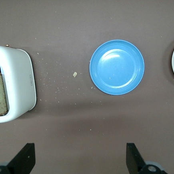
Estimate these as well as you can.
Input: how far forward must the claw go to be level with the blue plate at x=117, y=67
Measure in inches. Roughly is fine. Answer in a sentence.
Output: In the pointing direction, the distance still to close between the jaws and the blue plate at x=117, y=67 is 17 inches.
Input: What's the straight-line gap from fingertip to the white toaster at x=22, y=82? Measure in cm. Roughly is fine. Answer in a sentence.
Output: The white toaster at x=22, y=82 sits 38 centimeters from the gripper's fingertips.
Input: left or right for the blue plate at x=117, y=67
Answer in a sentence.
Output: Relative to my fingers, the blue plate at x=117, y=67 is on my right.
